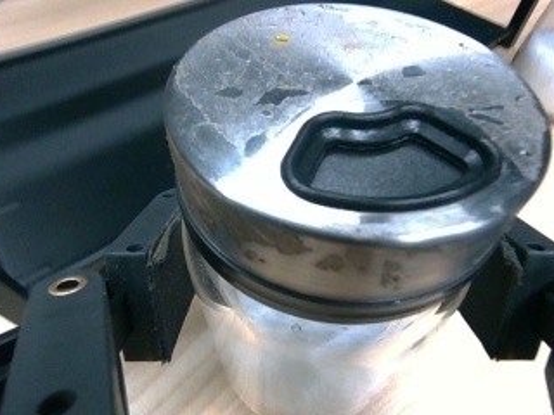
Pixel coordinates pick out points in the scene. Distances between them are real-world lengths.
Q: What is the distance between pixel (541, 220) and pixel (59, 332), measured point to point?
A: 24.0 cm
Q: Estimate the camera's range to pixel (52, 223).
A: 20.1 cm
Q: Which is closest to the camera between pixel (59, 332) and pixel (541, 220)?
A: pixel (59, 332)
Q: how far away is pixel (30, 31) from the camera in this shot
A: 33.6 cm
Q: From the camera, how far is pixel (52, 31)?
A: 33.7 cm
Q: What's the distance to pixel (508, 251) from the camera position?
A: 7.8 cm
